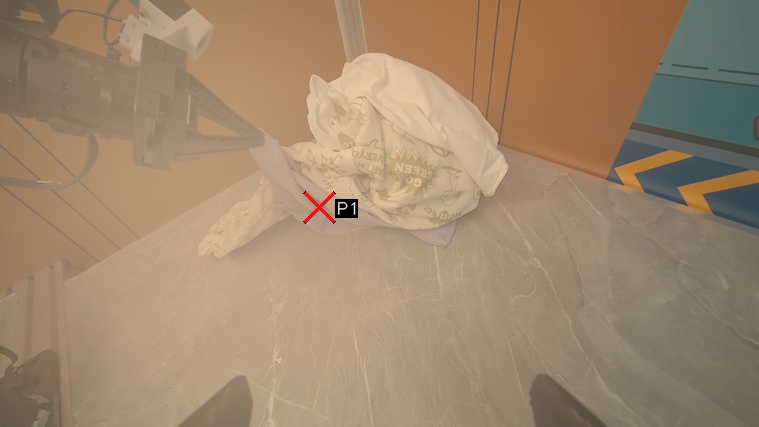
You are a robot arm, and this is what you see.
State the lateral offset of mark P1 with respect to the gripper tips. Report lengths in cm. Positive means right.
-9.2
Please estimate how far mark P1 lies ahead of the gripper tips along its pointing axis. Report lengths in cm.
29.4
